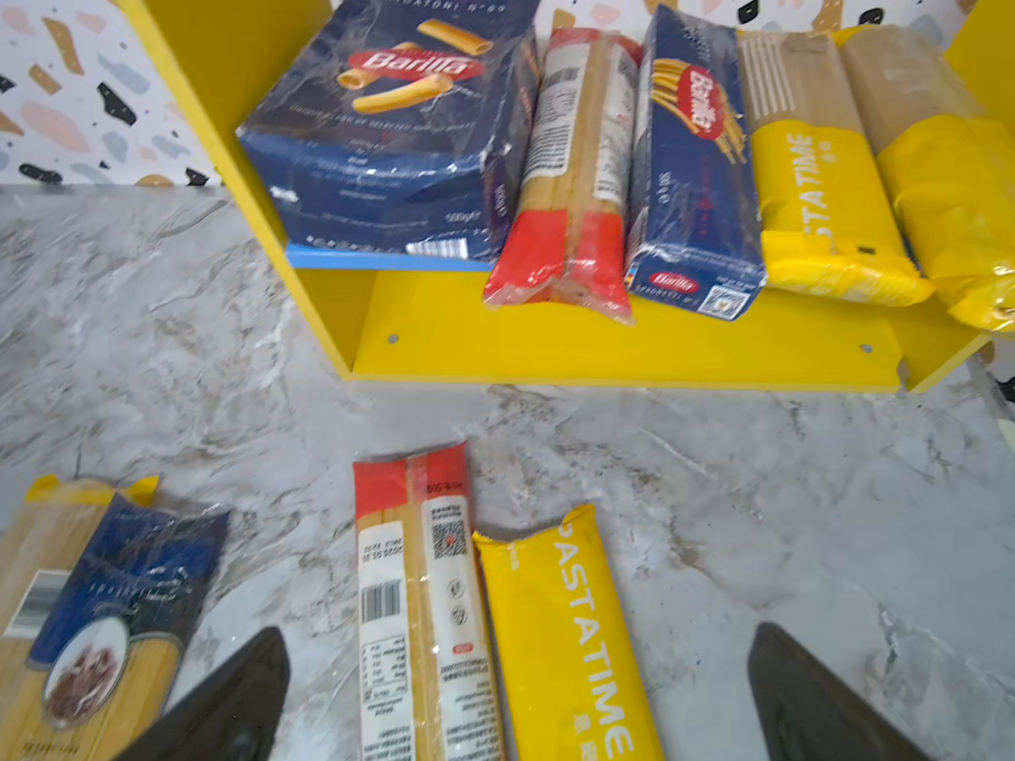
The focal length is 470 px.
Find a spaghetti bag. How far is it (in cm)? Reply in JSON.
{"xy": [589, 744], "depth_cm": 26.7}
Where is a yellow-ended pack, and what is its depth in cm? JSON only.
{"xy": [834, 251], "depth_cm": 25.3}
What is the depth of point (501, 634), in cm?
30.6
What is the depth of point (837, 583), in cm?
32.9
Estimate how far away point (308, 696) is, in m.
0.30
